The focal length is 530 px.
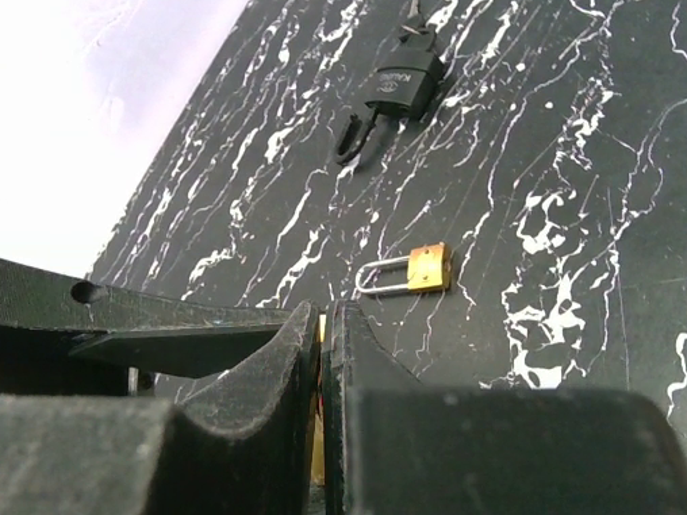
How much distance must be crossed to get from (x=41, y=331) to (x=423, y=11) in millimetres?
445

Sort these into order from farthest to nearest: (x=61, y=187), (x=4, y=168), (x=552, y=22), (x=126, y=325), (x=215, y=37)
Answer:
(x=215, y=37) > (x=61, y=187) > (x=4, y=168) > (x=552, y=22) > (x=126, y=325)

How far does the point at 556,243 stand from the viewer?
0.306 metres

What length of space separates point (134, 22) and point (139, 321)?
0.653 m

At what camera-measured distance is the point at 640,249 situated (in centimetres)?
27.5

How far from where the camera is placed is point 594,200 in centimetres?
30.3

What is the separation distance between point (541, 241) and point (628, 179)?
2.30 inches

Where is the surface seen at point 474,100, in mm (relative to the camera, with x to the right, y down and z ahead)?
(99, -118, 398)

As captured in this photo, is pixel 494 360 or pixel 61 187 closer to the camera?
pixel 494 360

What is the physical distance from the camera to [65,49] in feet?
2.134

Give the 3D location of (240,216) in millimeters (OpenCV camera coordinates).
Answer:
(-102, -40, 529)

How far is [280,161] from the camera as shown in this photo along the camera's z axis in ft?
1.728

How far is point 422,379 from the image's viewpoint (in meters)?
0.325

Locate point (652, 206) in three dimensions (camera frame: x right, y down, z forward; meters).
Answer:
(0.166, -0.028, 0.281)

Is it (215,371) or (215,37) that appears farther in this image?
(215,37)

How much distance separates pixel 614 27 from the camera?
345mm

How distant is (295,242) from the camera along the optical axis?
45.8 cm

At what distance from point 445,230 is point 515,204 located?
5.0 centimetres

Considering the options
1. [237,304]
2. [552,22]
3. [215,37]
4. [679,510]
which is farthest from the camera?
[215,37]

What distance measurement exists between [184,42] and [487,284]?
606mm

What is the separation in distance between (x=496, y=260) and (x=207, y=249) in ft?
1.040

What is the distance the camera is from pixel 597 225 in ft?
0.969

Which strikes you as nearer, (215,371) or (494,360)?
(215,371)
